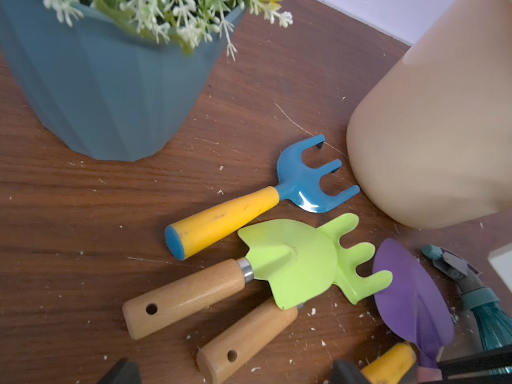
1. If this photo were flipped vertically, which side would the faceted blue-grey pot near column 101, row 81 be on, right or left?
left
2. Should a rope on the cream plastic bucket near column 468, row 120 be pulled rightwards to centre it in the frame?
no
